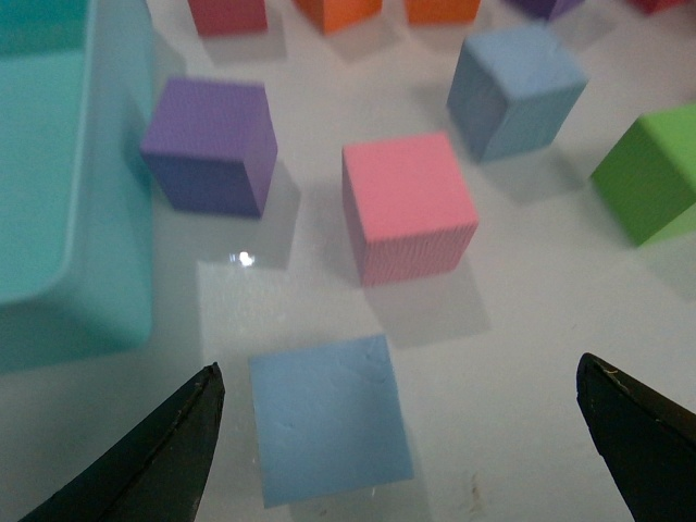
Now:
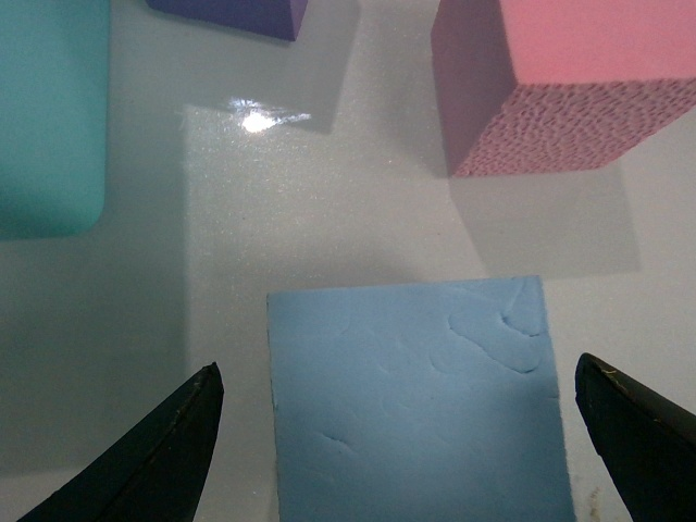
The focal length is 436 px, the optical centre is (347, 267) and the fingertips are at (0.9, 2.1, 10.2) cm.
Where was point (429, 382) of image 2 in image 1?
[330, 392]
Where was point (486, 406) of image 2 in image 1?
[359, 400]
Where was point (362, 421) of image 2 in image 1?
[298, 414]
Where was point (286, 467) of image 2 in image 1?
[262, 440]
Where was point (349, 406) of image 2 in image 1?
[291, 408]
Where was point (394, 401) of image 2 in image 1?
[313, 403]
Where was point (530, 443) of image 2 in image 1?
[383, 416]
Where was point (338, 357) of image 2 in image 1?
[285, 384]
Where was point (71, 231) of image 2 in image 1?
[133, 344]
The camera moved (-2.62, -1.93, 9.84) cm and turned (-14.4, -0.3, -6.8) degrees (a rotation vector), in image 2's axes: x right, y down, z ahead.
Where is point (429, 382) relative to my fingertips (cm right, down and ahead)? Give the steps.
Same point in image 1: (330, 392)
Lens distortion: small
With the camera's turn undone = (330, 392) rotated by (14.4, 0.3, 6.8) degrees = (325, 277)
Disparity in y = 277 - 382 = -105 px
Pixels from centre = 277 - 267 = 10 px
Depth = (focal length * move down - pixels from centre * move ahead) / disparity = (436 * (-1.93) - 10 * 9.84) / (-105) = (-841.48 - 98.4) / (-105) = -939.88 / (-105) = 9.0 cm
Right of the camera = (x - centre x) * depth / focal length = (429 - 347) * 9.0 / 436 = 1.7 cm
Down from the camera = (y - centre y) * depth / focal length = (382 - 267) * 9.0 / 436 = 2.4 cm
From the fingertips = (right, down, depth) - fingertips = (1.7, 2.4, 9.0) - (0.9, 2.1, 10.2) = (0.8, 0.3, -1.2) cm
Would closing now pinch that exact spot? yes
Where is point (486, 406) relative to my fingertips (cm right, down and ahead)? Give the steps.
Same point in image 1: (359, 400)
Lens distortion: small
With the camera's turn undone = (359, 400) rotated by (14.4, 0.3, 6.8) degrees = (352, 287)
Disparity in x = 352 - 486 = -134 px
Pixels from centre = 352 - 347 = 5 px
Depth = (focal length * move right - pixels from centre * move ahead) / disparity = (436 * (-2.62) - 5 * 9.84) / (-134) = (-1142.32 - 49.2) / (-134) = -1191.52 / (-134) = 8.9 cm
Right of the camera = (x - centre x) * depth / focal length = (486 - 347) * 8.9 / 436 = 2.8 cm
Down from the camera = (y - centre y) * depth / focal length = (406 - 267) * 8.9 / 436 = 2.8 cm
From the fingertips = (right, down, depth) - fingertips = (2.8, 2.8, 8.9) - (0.9, 2.1, 10.2) = (1.9, 0.7, -1.3) cm
Would closing now pinch that exact spot? yes
